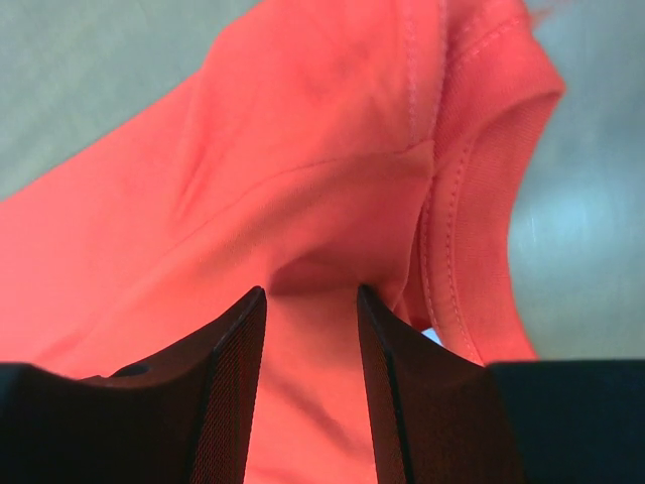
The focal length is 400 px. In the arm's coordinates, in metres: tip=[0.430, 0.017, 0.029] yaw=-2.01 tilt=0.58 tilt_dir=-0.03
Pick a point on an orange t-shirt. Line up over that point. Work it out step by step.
Orange t-shirt: pixel (346, 145)
Going straight down, the gripper lands at: (312, 292)
Error right in the picture ≈ 0.013 m
Error up in the picture ≈ 0.056 m
Picture right, in the arm's axes = (cos(yaw), sin(yaw)) = (cos(-2.01), sin(-2.01)) = (-0.425, -0.905)
Picture up, in the arm's axes = (-sin(yaw), cos(yaw)) = (0.905, -0.425)
Move = error right · picture right + error up · picture up = 0.013 · (-0.425, -0.905) + 0.056 · (0.905, -0.425) = (0.045, -0.036) m
New position = tip + move = (0.430, 0.017) + (0.045, -0.036) = (0.475, -0.019) m
Distance to move = √(0.045² + (-0.036)²) = 0.058 m
Lined up already (within 0.02 m)? 0.058 ≥ 0.02, so no
